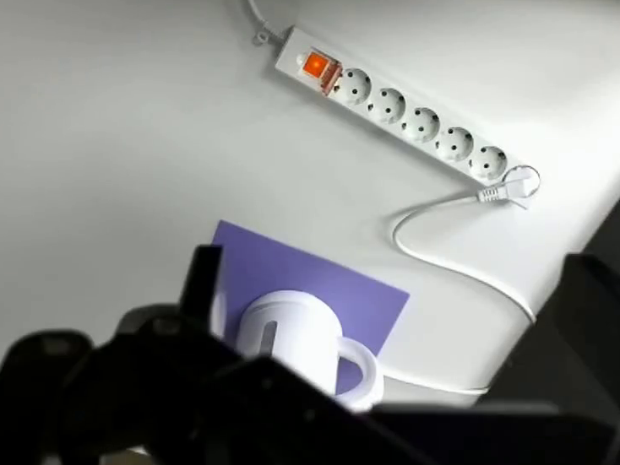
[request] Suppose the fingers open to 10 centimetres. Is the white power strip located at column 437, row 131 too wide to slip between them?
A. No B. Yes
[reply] A
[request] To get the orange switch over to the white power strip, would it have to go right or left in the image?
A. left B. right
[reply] B
